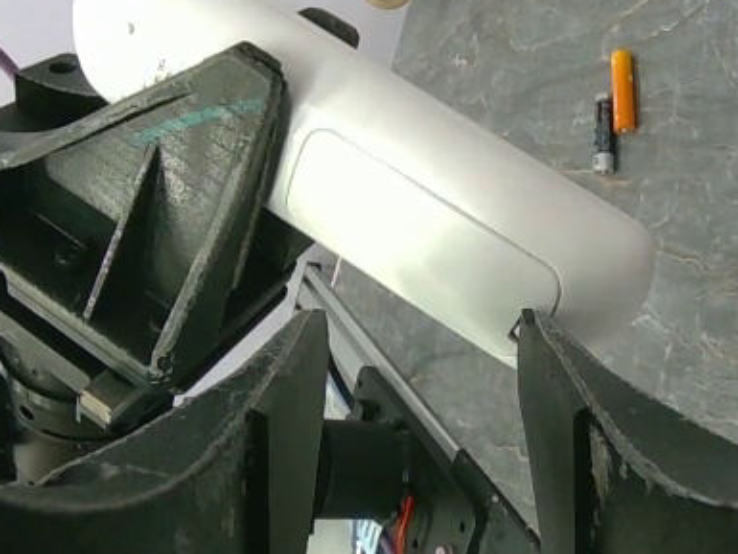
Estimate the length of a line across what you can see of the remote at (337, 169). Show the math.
Physical span ≈ 3.9 cm
Edge pixels: (301, 230), (396, 75)
Span in pixels = √((396 - 301)² + (230 - 75)²) = 182 px
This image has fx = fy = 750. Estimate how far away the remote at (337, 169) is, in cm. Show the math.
Distance = focal length × physical span / span in pixels = 750 × 3.9 / 182 = 16.1 cm
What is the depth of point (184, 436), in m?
0.087
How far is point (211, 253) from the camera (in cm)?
16.2
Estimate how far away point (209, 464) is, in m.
0.077
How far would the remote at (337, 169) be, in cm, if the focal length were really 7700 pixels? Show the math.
Distance = focal length × physical span / span in pixels = 7700 × 3.9 / 182 = 165.0 cm
